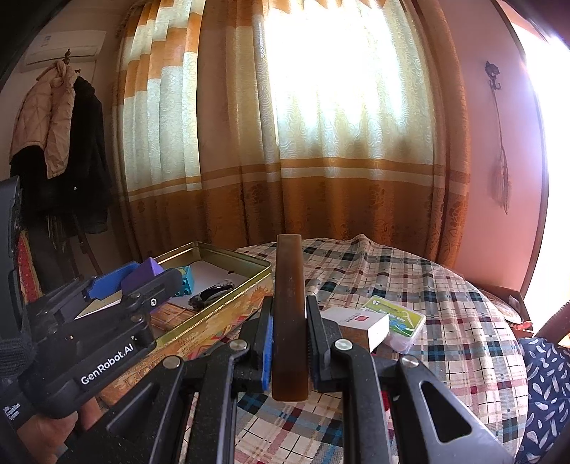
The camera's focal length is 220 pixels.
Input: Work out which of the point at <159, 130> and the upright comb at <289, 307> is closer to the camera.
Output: the upright comb at <289, 307>
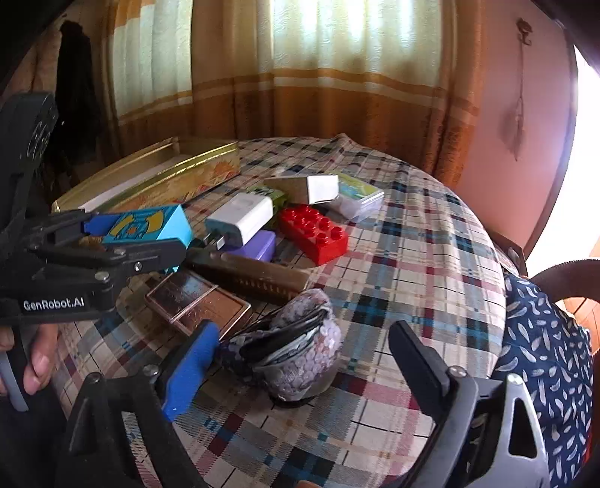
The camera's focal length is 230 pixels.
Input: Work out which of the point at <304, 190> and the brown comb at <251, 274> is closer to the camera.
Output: the brown comb at <251, 274>
